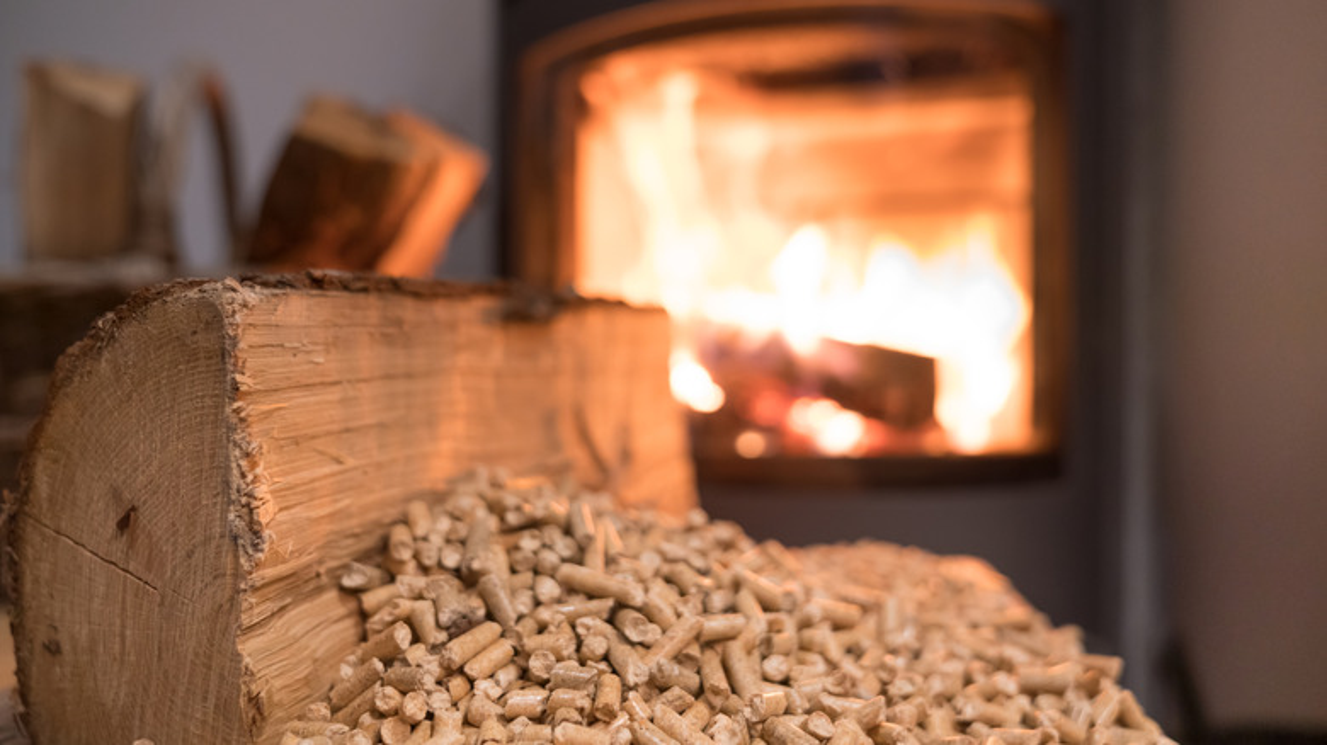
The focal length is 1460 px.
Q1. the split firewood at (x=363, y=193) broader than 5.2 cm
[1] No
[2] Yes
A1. 2

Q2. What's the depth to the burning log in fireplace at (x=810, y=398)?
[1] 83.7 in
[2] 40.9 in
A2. 2

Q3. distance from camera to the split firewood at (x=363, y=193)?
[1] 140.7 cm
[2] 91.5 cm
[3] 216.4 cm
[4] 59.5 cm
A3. 2

